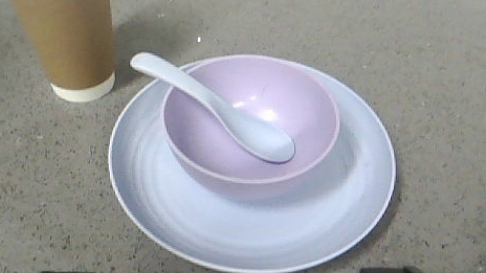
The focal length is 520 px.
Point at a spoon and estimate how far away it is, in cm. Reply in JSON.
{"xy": [263, 138], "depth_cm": 43.1}
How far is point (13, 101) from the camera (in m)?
0.481
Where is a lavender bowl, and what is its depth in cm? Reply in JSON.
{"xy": [265, 86], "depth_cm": 44.2}
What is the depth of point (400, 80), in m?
0.516
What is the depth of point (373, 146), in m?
0.430
